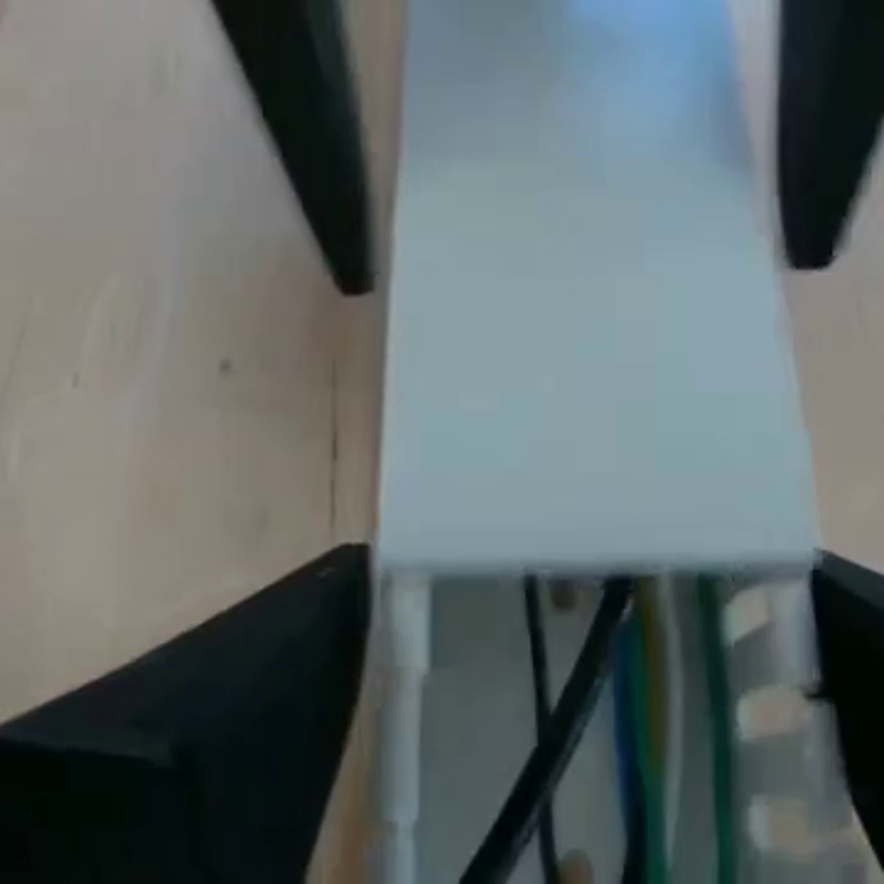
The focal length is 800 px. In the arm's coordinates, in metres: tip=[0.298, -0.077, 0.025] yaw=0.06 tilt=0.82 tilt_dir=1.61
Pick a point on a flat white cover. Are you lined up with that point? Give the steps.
Flat white cover: at (590, 369)
Where the gripper would land if lowered vertically: (578, 587)
Gap right in the picture ≈ 0.000 m
Gap up in the picture ≈ 0.020 m
Picture right, in the arm's axes = (cos(yaw), sin(yaw)) = (cos(0.06), sin(0.06)) = (0.998, 0.060)
Picture up, in the arm's axes = (-sin(yaw), cos(yaw)) = (-0.060, 0.998)
Move = gap right · picture right + gap up · picture up = 0.000 · (0.998, 0.060) + 0.020 · (-0.060, 0.998) = (-0.001, 0.020) m
Goal = tip + move = (0.298, -0.077) + (-0.001, 0.020) = (0.297, -0.057) m
Distance to move = √((-0.001)² + 0.020²) = 0.02002 m
Lined up (within 0.02 m)? 0.02002 ≥ 0.02, so no
